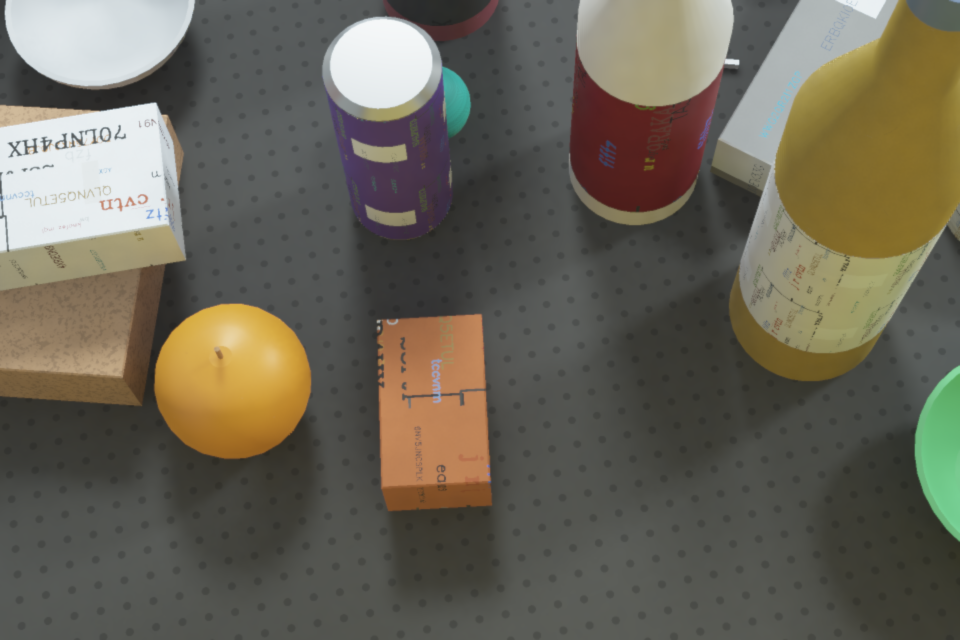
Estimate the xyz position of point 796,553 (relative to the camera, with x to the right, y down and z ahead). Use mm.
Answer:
(150, 111, 744)

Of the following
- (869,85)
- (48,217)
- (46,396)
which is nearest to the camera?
(869,85)

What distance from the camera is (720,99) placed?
834 mm

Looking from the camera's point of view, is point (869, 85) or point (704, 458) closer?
point (869, 85)

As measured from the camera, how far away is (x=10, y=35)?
32.38 inches

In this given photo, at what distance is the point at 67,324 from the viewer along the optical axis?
74.9 cm

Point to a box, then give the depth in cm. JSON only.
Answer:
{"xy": [433, 413], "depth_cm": 72.9}

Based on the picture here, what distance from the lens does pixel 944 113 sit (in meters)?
0.57

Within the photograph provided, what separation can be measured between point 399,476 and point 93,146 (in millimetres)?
211

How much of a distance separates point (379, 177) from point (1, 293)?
0.629ft

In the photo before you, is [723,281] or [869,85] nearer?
[869,85]

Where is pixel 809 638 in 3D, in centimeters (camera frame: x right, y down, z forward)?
(15.3, 14.8, 72.9)

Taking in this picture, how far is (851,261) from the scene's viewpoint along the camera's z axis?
25.20 inches

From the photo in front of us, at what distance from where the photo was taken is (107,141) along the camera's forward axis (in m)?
0.74

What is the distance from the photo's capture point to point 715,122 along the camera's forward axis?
0.83 meters

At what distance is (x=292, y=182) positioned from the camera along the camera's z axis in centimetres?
82.1

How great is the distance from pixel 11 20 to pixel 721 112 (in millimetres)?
377

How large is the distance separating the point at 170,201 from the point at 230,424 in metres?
0.11
